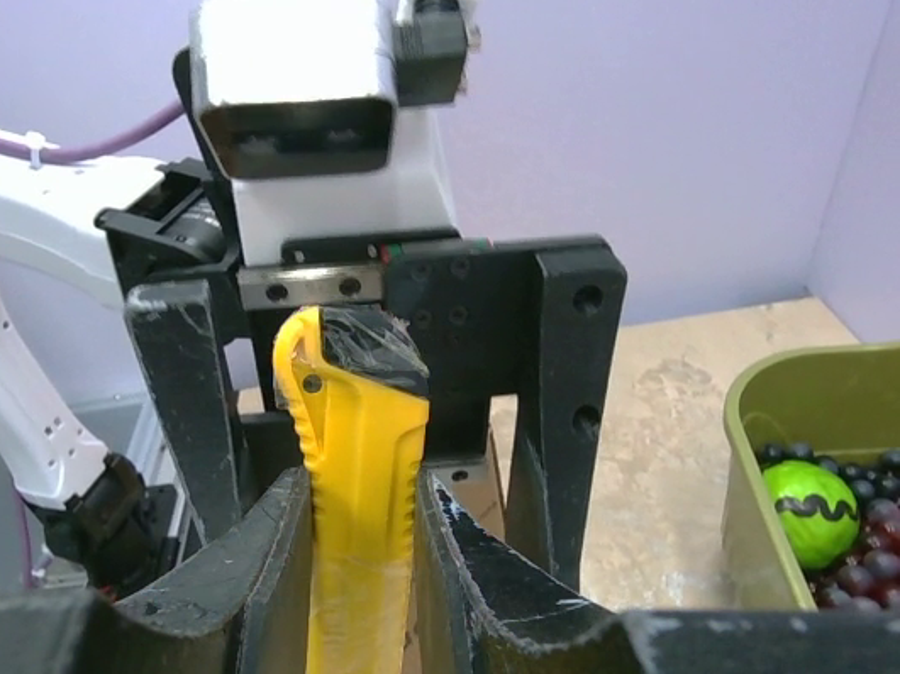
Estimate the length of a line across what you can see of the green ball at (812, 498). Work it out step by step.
Actual span ≈ 6.9 cm
Edge pixels: (798, 462), (836, 555)
Span in pixels = sqrt((836 - 798)^2 + (555 - 462)^2) = 100 px
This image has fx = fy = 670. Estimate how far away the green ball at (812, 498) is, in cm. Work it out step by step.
Distance = focal length * actual span / span in pixels = 670 * 6.9 / 100 = 46.2 cm
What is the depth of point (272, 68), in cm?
13.1
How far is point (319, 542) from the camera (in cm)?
14.1
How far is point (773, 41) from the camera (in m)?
0.622
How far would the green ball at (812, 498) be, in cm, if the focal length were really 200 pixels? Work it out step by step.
Distance = focal length * actual span / span in pixels = 200 * 6.9 / 100 = 13.8 cm
